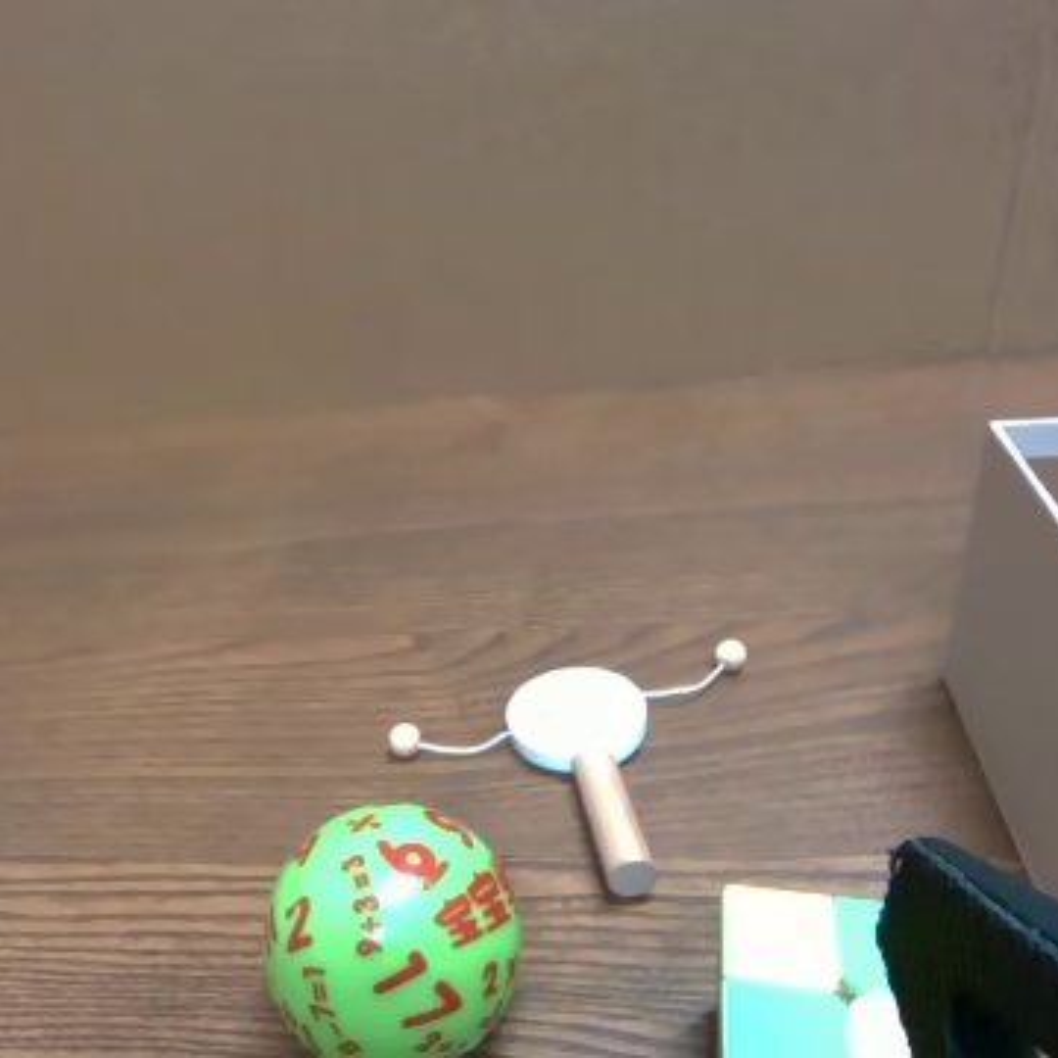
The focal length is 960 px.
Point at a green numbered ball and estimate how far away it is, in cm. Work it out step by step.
Pixel: (398, 930)
Edges: (265, 931), (521, 931)
Size in pixels = 521 − 265 = 256 px
Physical size ≈ 6.2 cm
Distance = focal length × physical size ÷ size in pixels = 960 × 6.2 ÷ 256 = 23.2 cm
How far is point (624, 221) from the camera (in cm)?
54.8
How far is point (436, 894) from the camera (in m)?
0.223
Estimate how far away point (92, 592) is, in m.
0.479
